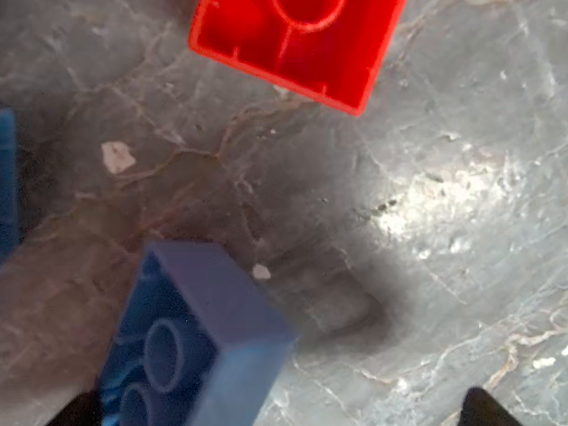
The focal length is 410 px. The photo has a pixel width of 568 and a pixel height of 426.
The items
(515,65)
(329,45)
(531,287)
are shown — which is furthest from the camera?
(531,287)

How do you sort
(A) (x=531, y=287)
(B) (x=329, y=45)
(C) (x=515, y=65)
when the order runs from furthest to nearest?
1. (A) (x=531, y=287)
2. (C) (x=515, y=65)
3. (B) (x=329, y=45)

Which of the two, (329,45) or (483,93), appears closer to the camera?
(329,45)

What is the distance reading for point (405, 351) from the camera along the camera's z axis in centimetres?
12.0

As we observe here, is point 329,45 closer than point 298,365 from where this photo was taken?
Yes

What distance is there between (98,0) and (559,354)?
0.152m

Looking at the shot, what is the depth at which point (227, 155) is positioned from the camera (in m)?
0.096

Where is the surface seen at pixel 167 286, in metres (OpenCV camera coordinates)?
(-0.025, 0.014, 0.090)

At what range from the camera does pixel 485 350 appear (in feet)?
0.404

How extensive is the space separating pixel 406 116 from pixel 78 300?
0.091 metres

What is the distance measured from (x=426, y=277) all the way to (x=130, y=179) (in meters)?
0.080

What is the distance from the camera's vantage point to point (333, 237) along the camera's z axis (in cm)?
10.6

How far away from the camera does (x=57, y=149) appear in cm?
9.1

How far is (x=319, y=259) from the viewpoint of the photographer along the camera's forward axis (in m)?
0.108

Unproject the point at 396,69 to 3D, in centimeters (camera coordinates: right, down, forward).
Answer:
(2.6, -3.1, 9.3)

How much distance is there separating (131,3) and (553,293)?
13.0 centimetres

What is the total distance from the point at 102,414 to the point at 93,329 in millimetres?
19

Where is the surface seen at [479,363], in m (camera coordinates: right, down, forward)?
(0.057, 0.041, 0.125)

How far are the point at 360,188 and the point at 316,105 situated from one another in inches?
0.89

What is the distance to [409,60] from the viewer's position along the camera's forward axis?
0.092 metres

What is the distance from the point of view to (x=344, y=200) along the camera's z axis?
103 millimetres

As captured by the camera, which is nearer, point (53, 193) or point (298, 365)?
point (53, 193)

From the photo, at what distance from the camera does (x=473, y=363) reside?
0.125 m
